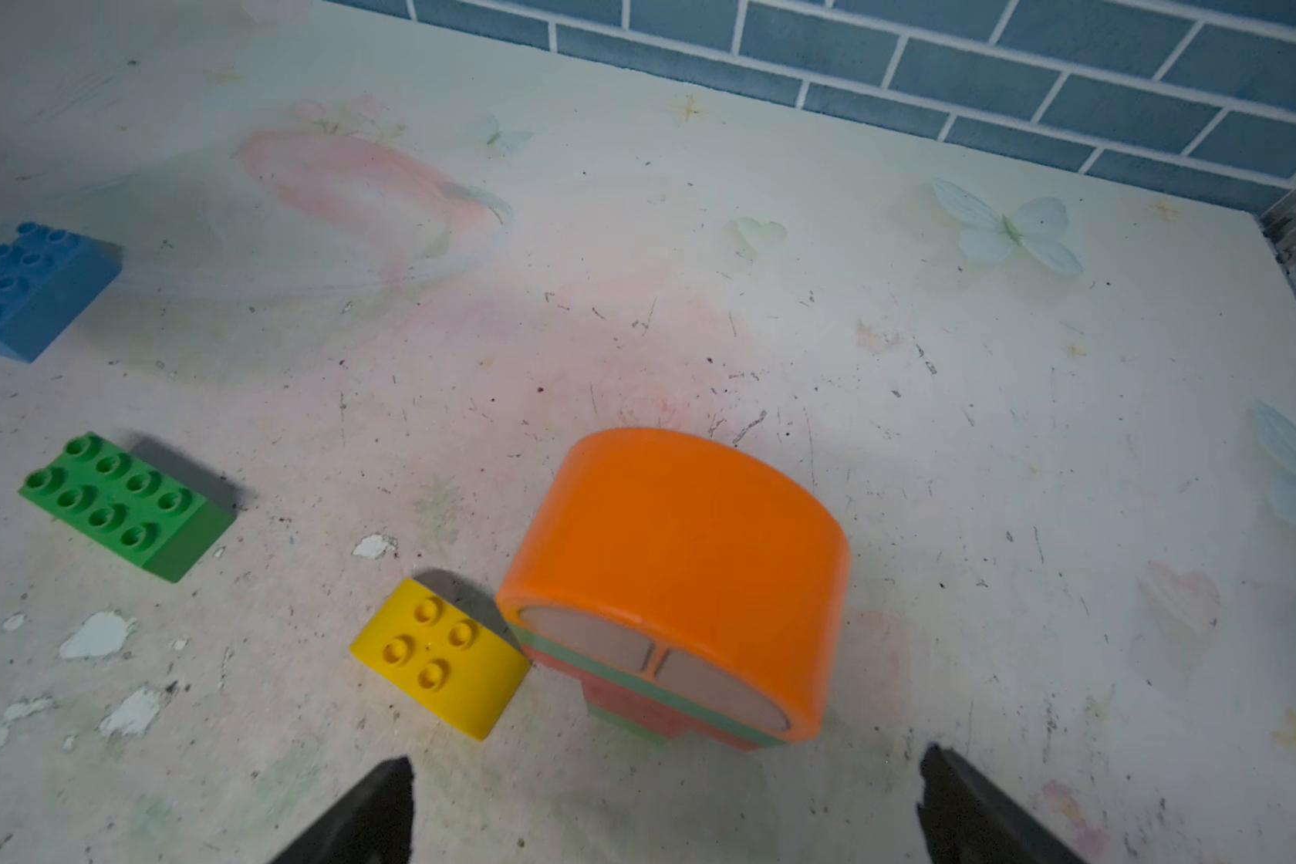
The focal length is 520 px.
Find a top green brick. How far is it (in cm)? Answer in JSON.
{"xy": [99, 490], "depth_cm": 21.4}
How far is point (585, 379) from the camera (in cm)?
28.6
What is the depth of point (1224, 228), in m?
0.416
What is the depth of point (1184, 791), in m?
0.219
